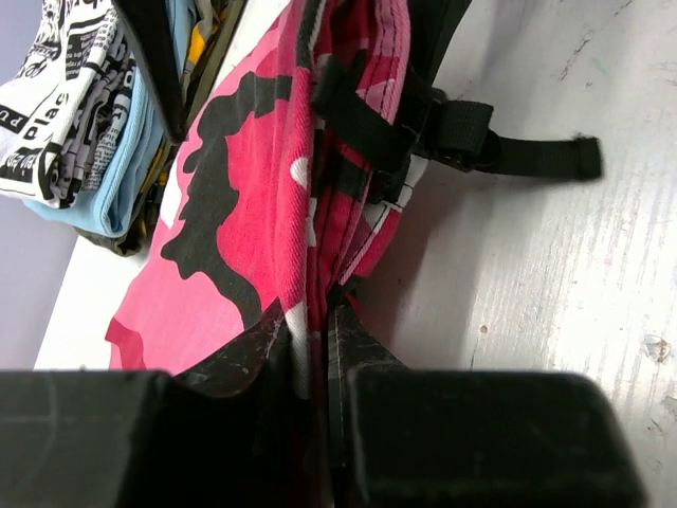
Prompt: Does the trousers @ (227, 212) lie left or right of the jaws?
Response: Left

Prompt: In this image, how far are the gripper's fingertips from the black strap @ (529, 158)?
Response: 8.8 centimeters

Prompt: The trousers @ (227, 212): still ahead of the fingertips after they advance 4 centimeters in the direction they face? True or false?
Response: True

